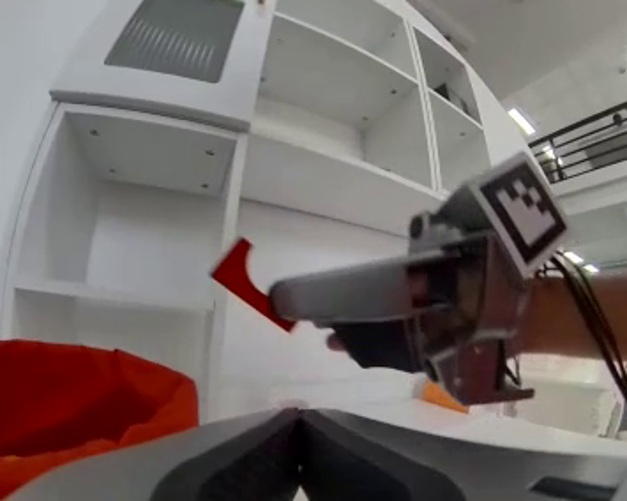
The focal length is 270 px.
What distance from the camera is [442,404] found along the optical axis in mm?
607

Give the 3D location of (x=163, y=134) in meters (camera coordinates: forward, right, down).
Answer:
(0.335, -0.209, -0.172)

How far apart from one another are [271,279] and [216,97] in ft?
1.239

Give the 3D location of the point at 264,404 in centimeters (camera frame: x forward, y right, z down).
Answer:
(51.7, -10.3, 33.9)

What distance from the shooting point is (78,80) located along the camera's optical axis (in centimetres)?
25.1

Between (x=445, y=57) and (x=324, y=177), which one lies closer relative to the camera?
(x=324, y=177)

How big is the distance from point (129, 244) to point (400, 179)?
20.94 inches

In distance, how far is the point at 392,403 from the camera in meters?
0.629

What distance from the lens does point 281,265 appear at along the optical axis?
0.603 m

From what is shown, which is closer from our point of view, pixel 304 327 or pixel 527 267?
pixel 527 267

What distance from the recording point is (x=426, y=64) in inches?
31.32

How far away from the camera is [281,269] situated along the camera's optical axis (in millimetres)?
601

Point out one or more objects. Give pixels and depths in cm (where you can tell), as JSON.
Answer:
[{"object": "raised block", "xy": [246, 284], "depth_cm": 14.4}, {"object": "container", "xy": [23, 401]}]

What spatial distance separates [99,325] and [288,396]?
16.96 inches

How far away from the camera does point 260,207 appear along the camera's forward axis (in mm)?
606

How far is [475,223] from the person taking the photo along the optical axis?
0.149 meters

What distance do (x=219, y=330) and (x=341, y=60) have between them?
614 mm

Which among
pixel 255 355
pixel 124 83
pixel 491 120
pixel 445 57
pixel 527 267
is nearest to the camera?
pixel 527 267
